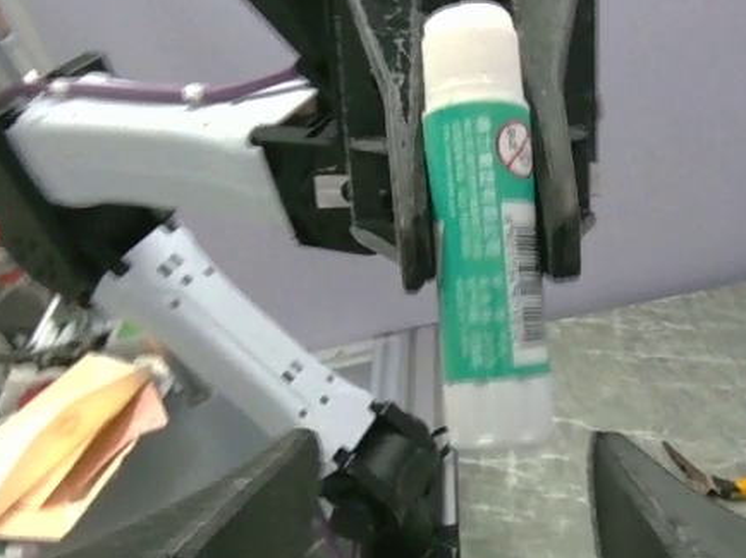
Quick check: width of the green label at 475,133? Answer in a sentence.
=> A grasp on the green label at 475,133 requires a jaw opening of about 1.6cm.
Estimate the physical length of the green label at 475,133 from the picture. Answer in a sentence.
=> Along its longest axis, the green label at 475,133 measures 4.7cm.
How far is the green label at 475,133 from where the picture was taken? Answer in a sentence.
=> From the viewpoint of this photo, the green label at 475,133 is 12.6cm away.
